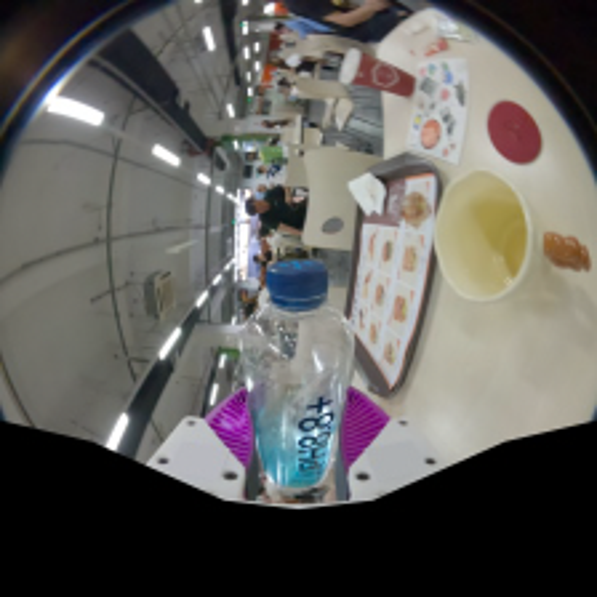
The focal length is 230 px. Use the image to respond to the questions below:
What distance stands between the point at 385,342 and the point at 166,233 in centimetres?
567.2

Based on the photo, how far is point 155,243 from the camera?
169.74 inches

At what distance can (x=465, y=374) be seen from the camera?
21.3 centimetres

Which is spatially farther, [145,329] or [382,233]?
[145,329]

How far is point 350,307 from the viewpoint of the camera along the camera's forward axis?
599 mm

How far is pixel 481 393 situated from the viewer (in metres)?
0.180

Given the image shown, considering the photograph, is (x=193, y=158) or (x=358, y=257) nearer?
(x=358, y=257)

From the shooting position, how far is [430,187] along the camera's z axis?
0.894 ft

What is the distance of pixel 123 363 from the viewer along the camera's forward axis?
3154mm

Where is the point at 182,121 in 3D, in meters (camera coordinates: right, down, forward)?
(-2.501, -3.751, 3.335)

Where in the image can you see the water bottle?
(297,374)

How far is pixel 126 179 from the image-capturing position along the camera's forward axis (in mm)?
2754

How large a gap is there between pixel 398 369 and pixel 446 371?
119 millimetres

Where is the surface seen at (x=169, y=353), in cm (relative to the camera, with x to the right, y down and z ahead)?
(-266.1, 113.7, 411.1)

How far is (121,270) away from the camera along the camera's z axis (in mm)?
3175

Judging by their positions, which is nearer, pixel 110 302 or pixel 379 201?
pixel 379 201

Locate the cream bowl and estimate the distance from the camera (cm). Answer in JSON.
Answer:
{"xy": [483, 235], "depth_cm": 15.0}

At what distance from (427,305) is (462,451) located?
0.218 meters

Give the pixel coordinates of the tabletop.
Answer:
[566,334]

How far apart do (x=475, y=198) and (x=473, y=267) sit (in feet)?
0.183
